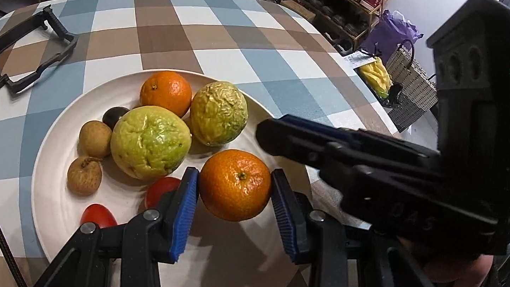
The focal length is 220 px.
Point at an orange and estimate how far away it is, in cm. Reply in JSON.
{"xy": [235, 182], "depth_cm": 10.3}
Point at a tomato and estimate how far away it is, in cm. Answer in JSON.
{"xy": [95, 213], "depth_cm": 9.7}
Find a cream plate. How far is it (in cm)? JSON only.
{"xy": [231, 269], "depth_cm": 11.9}
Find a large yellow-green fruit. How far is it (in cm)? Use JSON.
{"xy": [151, 140], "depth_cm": 11.5}
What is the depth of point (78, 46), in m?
0.206
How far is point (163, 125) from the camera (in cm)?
12.2
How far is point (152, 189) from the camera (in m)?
0.116
